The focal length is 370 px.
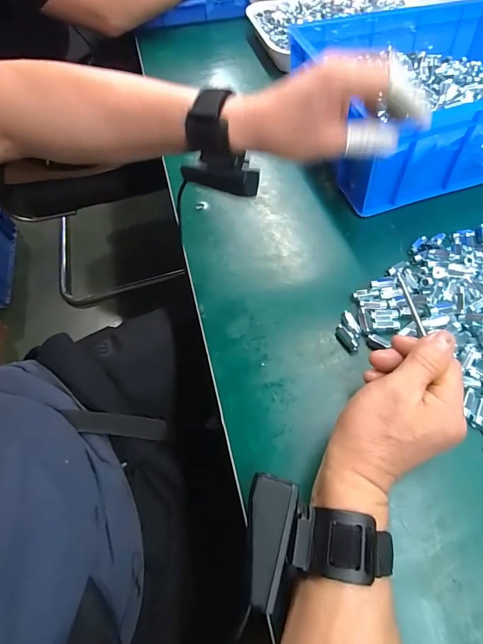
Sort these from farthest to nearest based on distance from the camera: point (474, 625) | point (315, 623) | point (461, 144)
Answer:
point (461, 144) → point (474, 625) → point (315, 623)

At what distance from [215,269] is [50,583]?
291 mm

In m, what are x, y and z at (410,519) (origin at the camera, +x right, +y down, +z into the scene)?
(0.134, 0.149, 0.289)

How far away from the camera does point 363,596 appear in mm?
221

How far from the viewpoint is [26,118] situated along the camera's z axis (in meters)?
0.312

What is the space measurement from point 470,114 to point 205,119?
0.284m

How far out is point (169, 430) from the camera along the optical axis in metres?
0.508

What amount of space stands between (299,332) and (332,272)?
0.084 m

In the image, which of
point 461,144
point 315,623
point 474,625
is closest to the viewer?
point 315,623

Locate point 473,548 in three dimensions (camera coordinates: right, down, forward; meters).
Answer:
(0.177, 0.166, 0.274)

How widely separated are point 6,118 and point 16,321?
1.183m

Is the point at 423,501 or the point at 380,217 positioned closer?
the point at 423,501

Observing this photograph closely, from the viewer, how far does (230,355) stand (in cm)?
37.0

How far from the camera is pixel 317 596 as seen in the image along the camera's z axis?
232 mm

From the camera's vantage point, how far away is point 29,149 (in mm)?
339

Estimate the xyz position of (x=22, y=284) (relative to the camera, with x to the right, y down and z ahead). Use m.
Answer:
(-0.715, -0.150, 1.368)

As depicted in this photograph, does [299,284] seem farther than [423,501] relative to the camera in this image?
Yes

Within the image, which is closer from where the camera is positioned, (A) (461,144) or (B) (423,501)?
(B) (423,501)

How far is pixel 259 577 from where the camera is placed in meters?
0.250

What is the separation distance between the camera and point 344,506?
24.1 centimetres

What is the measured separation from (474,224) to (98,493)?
518 mm

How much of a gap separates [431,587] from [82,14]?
0.921 m

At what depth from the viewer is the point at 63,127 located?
1.040ft
